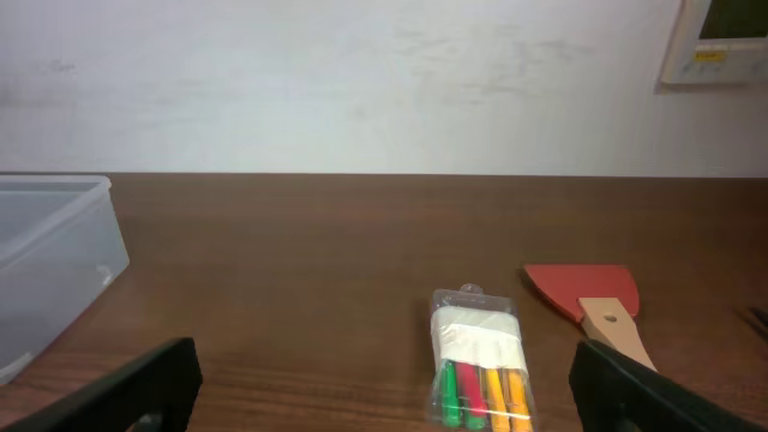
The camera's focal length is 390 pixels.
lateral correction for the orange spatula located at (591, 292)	Right
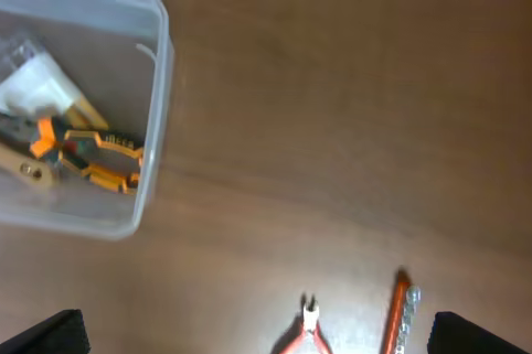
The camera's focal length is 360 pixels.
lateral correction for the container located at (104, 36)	Left
